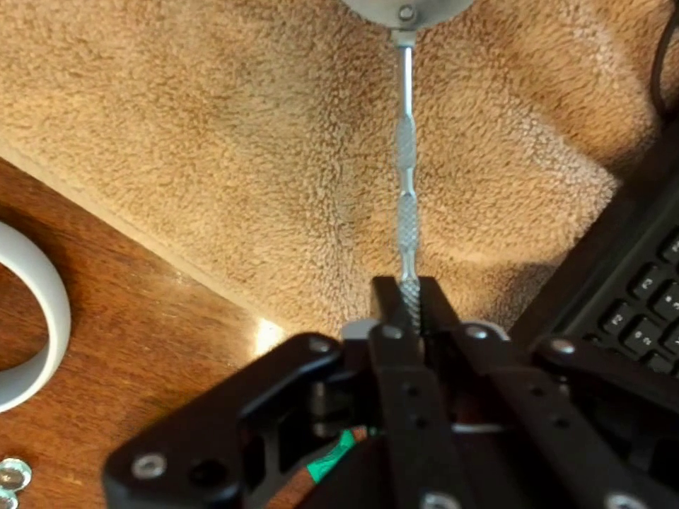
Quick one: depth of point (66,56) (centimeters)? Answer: 19.8 cm
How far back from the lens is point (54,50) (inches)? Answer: 7.7 in
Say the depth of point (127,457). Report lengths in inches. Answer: 3.3 in
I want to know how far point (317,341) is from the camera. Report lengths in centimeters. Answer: 12.0 cm
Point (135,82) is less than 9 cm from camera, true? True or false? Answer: False
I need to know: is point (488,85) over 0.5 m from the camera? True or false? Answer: False
